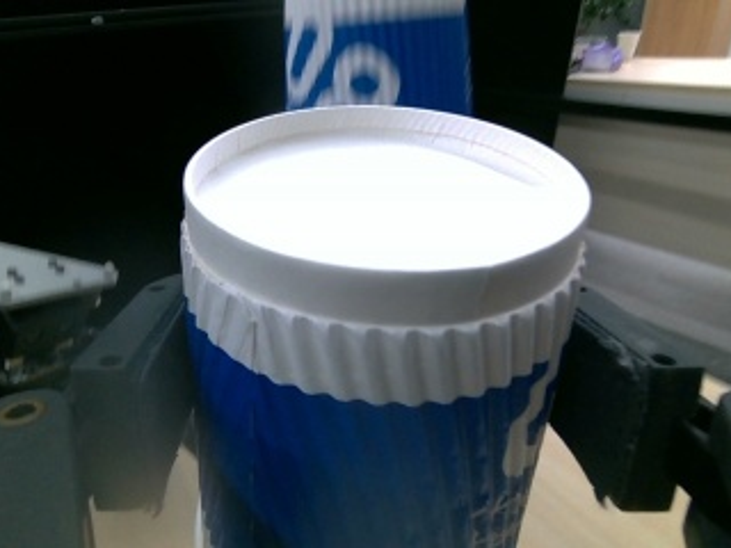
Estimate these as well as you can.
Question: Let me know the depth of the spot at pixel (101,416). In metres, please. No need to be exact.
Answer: 0.06

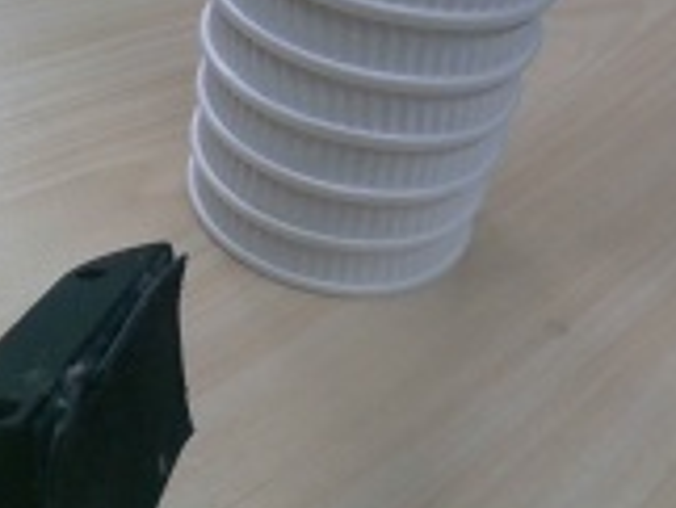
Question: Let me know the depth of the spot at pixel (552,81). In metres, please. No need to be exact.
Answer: 0.33

